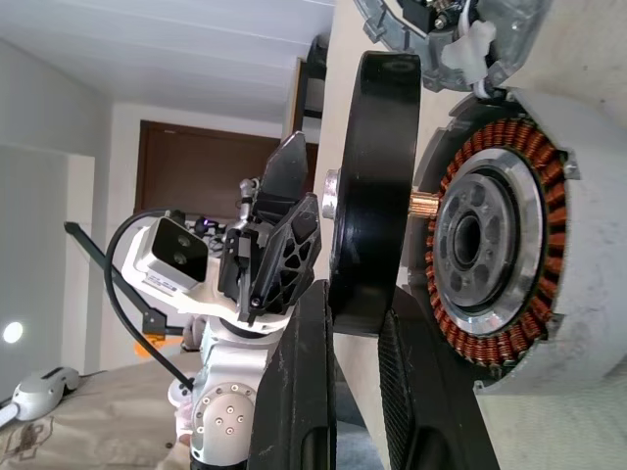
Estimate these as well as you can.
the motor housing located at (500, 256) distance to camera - 107 millimetres.
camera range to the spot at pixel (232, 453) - 268 millimetres.
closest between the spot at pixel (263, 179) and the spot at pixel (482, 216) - The spot at pixel (482, 216).
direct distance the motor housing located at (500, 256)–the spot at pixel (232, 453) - 244 millimetres.
